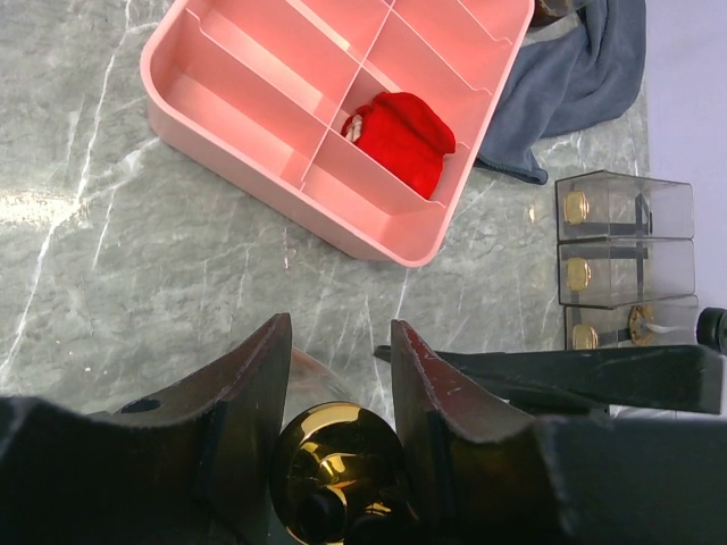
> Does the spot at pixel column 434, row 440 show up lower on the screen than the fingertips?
yes
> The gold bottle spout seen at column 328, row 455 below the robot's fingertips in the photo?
yes
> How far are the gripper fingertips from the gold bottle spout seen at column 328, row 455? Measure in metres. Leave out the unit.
0.047
